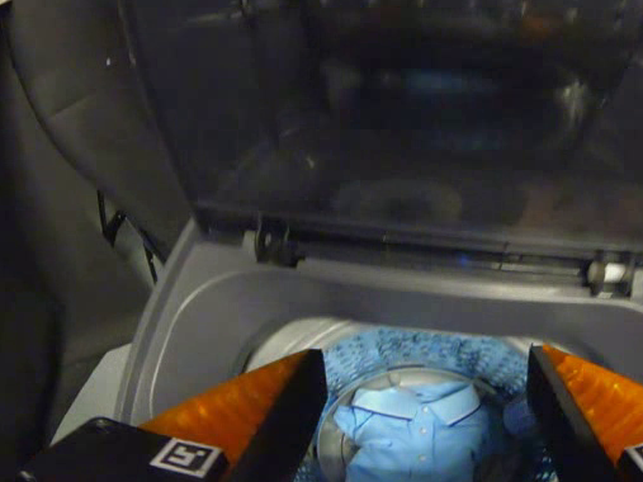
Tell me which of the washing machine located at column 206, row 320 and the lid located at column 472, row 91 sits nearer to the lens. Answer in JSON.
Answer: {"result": "lid"}
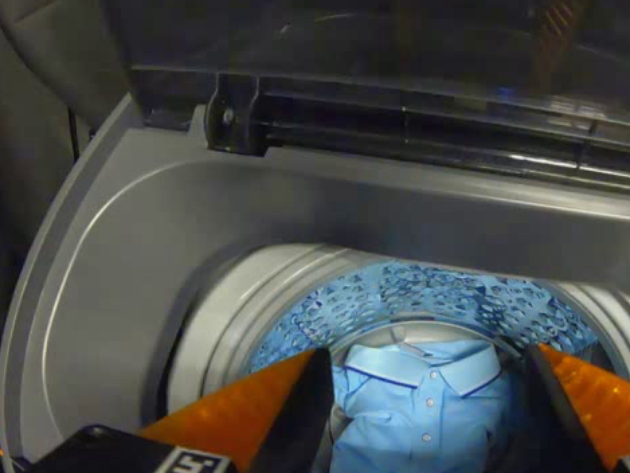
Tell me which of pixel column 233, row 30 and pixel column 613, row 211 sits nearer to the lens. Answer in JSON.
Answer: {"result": "pixel column 613, row 211"}
